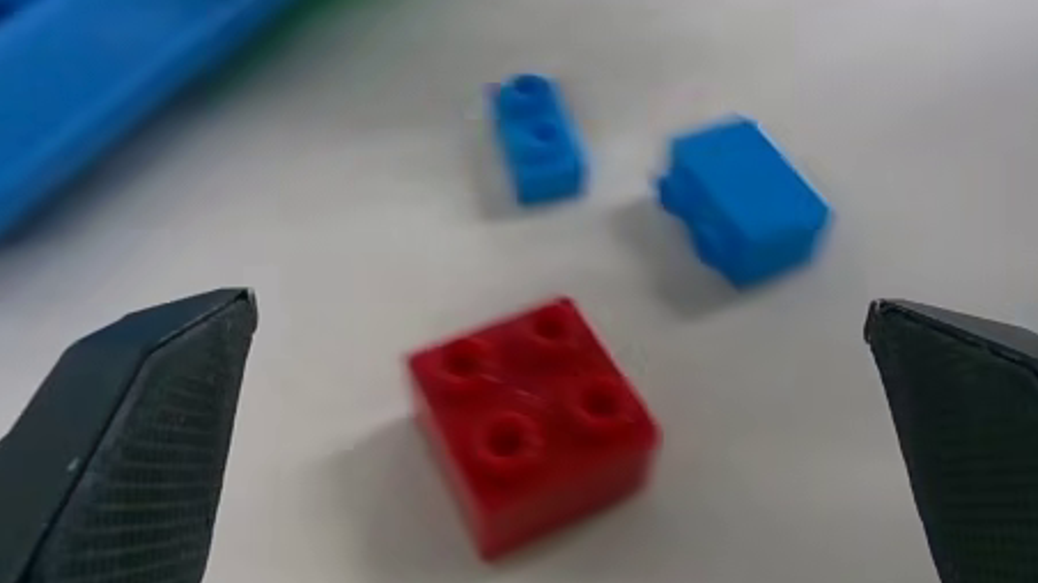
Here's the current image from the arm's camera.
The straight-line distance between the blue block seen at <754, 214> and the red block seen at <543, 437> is 6.9 cm.
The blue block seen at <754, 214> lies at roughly 18.1 cm from the camera.
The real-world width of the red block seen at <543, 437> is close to 3.2 cm.
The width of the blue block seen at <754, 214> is 3.6 cm.
